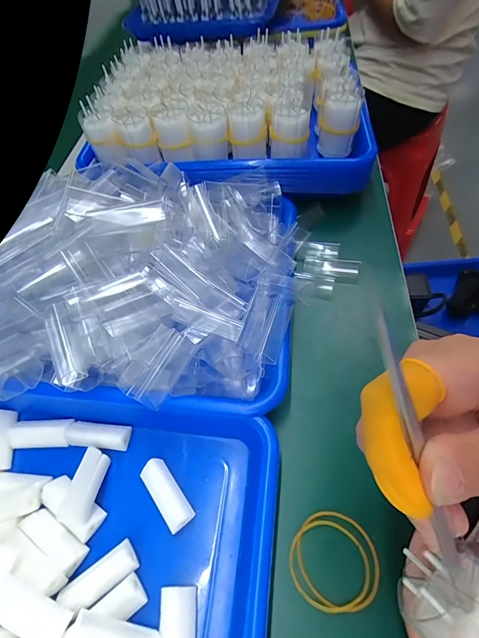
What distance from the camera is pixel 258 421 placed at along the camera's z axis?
0.23 m

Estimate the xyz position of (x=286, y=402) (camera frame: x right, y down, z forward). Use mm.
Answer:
(38, 67, 267)

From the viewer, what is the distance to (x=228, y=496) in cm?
23.0

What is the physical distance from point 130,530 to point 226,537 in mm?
64

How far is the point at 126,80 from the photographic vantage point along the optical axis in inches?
15.99

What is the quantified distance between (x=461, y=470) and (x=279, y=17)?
0.84m

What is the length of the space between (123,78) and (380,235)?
0.36 metres

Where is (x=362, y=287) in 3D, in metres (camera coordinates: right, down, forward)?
(0.121, -0.031, 0.328)

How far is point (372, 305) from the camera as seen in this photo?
317 millimetres

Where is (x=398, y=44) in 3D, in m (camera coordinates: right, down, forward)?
(0.424, -0.733, 0.892)

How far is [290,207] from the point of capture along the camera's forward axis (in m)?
0.36

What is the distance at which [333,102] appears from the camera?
34.6 cm

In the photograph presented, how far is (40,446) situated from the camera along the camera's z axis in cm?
25.7

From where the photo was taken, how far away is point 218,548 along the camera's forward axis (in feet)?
0.70

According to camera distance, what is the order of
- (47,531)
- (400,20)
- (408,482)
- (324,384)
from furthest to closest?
(400,20)
(324,384)
(47,531)
(408,482)

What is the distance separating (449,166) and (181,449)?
5.595ft

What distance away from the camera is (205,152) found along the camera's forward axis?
37.0cm

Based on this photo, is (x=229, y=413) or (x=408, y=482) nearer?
(x=408, y=482)

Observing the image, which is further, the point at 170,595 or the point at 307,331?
the point at 307,331

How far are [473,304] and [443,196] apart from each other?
4.483 feet

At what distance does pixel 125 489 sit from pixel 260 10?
2.435ft

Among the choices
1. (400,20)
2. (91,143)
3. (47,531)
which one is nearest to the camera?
(47,531)

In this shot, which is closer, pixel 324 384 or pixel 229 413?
pixel 229 413
